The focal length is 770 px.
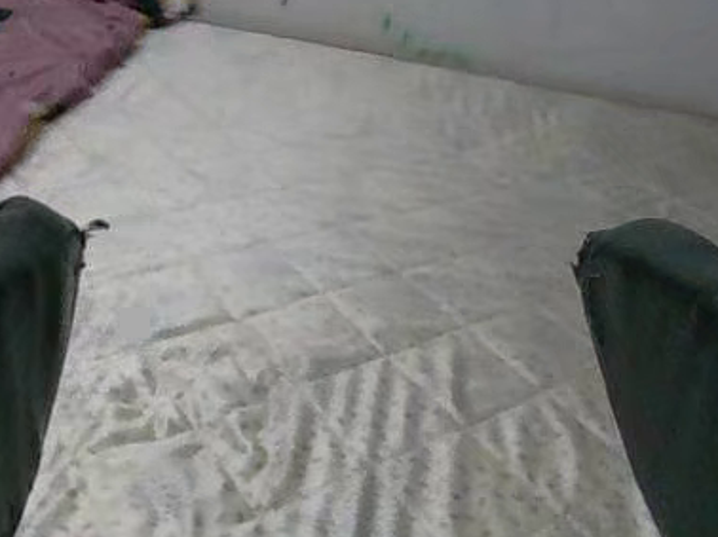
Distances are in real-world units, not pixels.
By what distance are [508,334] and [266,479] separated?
11.58 inches

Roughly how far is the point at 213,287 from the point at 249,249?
0.248 ft

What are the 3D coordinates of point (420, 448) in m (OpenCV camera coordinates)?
(0.046, 0.137, 0.614)

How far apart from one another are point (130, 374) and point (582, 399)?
1.258 ft

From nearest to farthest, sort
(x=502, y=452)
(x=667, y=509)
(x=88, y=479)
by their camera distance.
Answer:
(x=667, y=509), (x=88, y=479), (x=502, y=452)

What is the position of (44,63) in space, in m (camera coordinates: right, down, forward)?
(-0.431, -0.281, 1.003)

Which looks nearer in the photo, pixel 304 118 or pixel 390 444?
pixel 390 444

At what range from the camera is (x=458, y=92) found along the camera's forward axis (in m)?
1.25

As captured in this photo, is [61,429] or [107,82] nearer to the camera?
[61,429]

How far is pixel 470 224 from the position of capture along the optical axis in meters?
0.91

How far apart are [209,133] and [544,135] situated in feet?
1.64

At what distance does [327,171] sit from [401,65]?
0.44 metres

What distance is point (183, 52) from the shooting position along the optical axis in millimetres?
1197

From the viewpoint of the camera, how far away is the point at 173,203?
2.733 feet

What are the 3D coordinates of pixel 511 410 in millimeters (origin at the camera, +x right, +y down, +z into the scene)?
(124, 117, 669)

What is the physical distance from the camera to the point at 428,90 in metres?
1.24

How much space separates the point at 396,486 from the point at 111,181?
0.48 m

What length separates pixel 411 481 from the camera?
587 mm

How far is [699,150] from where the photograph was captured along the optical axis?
121.3cm

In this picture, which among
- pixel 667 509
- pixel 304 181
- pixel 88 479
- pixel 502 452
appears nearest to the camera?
pixel 667 509

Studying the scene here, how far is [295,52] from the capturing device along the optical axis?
127.9 cm

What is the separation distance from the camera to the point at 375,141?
1.05m
